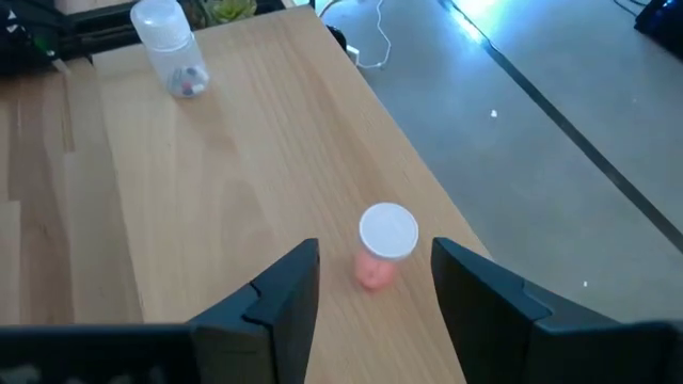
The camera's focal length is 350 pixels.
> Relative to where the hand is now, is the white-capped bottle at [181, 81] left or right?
Pretty sure it's left.
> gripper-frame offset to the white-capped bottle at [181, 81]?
Shift 136 millimeters left, 44 millimeters up and 175 millimeters forward.
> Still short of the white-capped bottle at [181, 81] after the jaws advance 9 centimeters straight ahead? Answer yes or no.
Yes.
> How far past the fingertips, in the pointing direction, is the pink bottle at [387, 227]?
Around 42 millimeters forward.
